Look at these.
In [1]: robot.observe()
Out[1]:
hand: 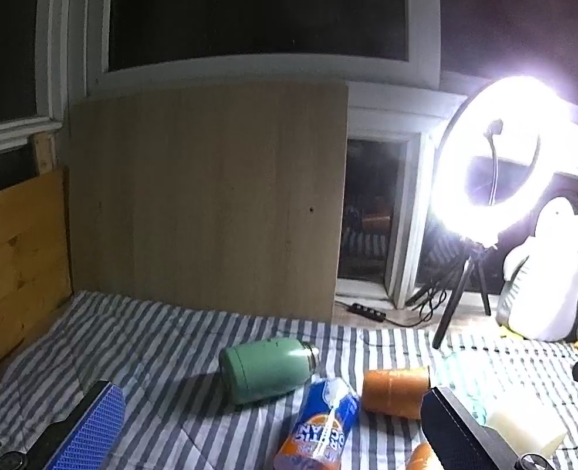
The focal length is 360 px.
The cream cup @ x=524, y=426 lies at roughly 31.4 cm from the camera.
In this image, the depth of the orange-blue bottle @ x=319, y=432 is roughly 32.5 cm.
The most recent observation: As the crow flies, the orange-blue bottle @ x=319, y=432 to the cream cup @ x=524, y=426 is 25.3 cm.
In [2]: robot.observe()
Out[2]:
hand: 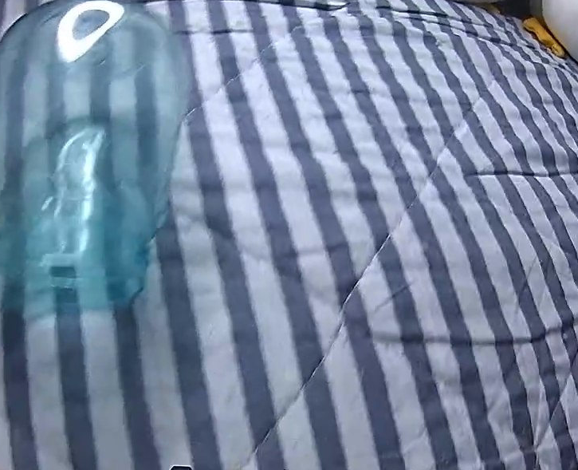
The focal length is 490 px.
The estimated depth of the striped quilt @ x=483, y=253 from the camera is 21.9 cm.
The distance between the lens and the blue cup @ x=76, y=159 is 14.3 cm.
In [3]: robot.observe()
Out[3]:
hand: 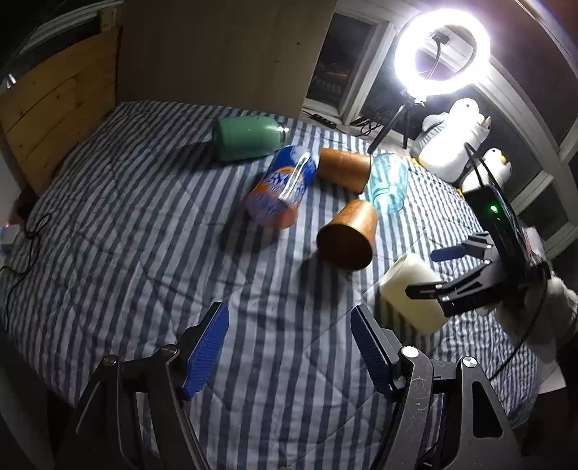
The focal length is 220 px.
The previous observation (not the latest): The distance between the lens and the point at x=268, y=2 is 28.6 cm.
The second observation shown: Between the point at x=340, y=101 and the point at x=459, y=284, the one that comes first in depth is the point at x=459, y=284.
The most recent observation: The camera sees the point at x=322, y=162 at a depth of 34.6 cm.
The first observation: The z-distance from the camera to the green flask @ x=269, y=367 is 42.7 cm.
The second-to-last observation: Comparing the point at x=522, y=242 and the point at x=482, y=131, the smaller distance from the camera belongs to the point at x=522, y=242.
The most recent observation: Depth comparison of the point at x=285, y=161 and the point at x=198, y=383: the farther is the point at x=285, y=161.
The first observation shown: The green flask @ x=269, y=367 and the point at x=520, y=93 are 50.2 cm apart.
